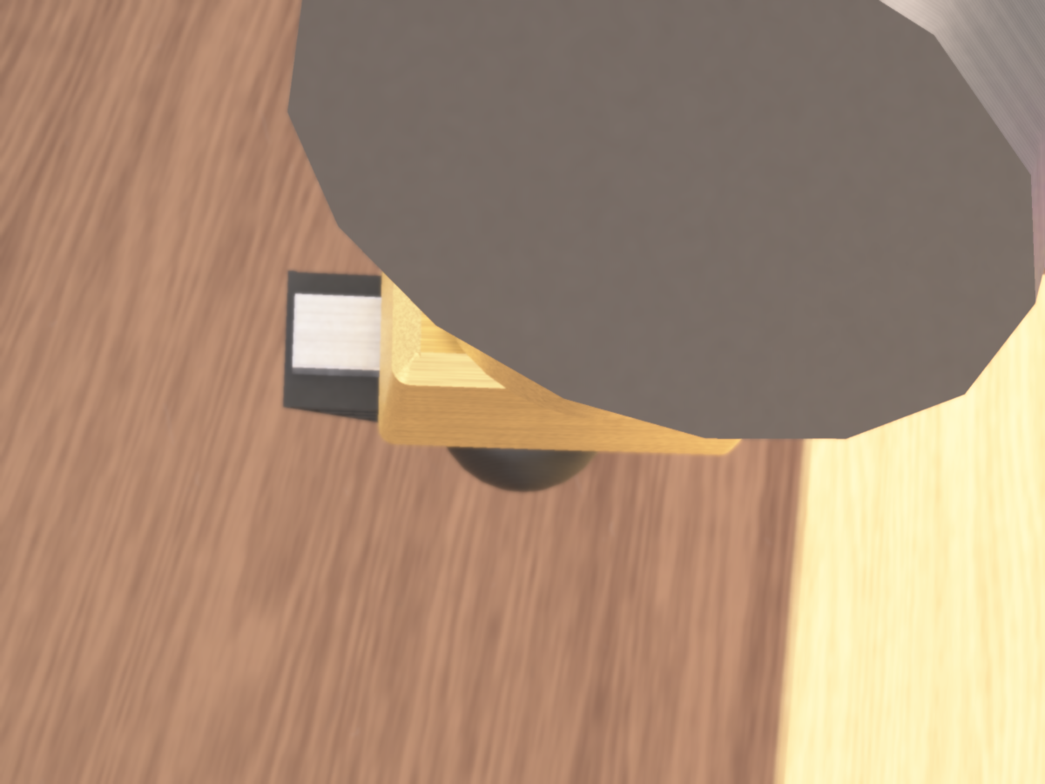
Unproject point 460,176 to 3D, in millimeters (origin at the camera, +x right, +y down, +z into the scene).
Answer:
(-7, -23, 198)

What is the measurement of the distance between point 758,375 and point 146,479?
1332 millimetres

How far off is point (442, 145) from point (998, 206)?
2.25 inches

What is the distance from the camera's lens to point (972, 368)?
19.4 centimetres

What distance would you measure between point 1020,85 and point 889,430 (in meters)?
0.466

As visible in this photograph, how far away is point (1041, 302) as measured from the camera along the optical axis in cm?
65.7

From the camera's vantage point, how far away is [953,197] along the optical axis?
0.574ft

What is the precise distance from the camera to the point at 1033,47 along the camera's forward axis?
17.4cm

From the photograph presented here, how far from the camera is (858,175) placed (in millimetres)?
177

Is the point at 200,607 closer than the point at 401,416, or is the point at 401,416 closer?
the point at 401,416

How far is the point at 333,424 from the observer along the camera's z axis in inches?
59.91

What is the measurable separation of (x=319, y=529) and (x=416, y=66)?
1.294 metres

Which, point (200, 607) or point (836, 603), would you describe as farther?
point (200, 607)

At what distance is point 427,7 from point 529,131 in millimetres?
17

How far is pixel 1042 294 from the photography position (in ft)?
2.163

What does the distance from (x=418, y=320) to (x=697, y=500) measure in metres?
1.170

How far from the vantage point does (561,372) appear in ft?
0.724

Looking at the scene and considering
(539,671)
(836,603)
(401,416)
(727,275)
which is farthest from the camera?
(539,671)

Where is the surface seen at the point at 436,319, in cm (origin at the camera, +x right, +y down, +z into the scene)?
(-1.0, -0.9, 22.1)

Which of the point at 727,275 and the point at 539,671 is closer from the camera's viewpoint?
the point at 727,275

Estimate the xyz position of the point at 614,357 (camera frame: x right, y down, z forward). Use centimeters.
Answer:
(1.1, -0.4, 21.5)

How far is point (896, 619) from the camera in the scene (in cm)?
58.7

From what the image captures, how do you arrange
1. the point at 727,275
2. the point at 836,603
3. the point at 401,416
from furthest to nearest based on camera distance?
the point at 836,603 > the point at 401,416 > the point at 727,275
